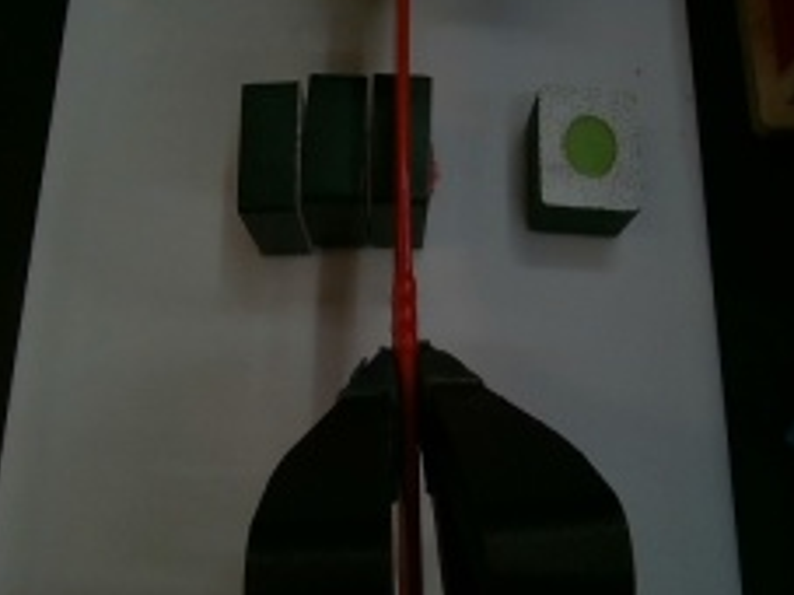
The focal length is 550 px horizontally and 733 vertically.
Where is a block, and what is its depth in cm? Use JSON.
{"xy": [585, 176], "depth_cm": 20.6}
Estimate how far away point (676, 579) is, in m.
0.20
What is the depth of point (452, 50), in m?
0.24
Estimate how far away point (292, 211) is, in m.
0.19
